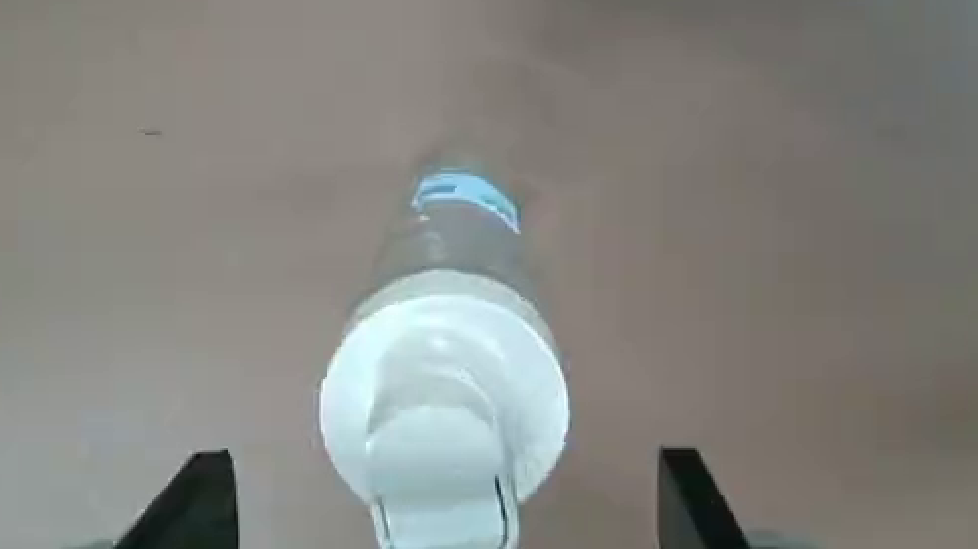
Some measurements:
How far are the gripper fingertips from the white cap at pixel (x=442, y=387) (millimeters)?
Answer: 17 millimeters
